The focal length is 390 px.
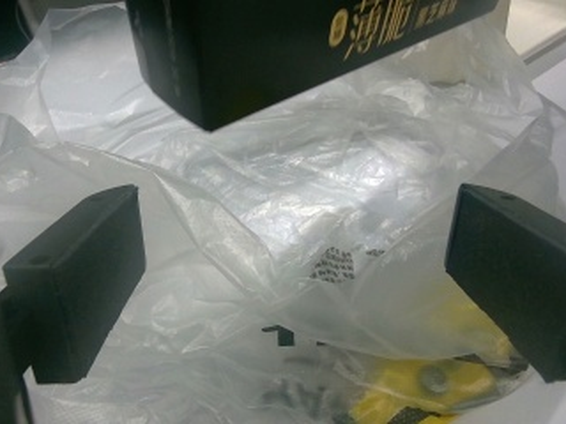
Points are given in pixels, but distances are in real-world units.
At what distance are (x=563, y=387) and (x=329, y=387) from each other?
0.107 meters

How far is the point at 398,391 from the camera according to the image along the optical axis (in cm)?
15.5

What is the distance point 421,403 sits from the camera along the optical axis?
15.2 cm

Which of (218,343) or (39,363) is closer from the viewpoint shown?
(39,363)

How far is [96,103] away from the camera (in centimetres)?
25.1

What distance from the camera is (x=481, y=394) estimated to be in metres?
0.155

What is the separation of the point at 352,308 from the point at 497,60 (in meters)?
0.224

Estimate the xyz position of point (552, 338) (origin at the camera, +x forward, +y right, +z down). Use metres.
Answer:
(0.076, 0.052, 0.025)

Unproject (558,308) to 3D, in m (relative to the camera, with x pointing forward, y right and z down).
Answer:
(0.074, 0.052, 0.018)

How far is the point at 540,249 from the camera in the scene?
78 millimetres

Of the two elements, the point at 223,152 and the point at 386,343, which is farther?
the point at 223,152

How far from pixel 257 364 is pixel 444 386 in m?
0.077

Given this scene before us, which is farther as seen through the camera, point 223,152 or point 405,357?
point 223,152

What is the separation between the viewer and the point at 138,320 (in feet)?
0.482

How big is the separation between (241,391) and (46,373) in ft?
0.337

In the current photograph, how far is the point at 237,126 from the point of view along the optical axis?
11.64 inches

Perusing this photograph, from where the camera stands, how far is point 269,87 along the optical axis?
12.1 cm

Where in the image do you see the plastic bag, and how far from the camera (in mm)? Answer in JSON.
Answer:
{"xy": [310, 204], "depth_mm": 246}
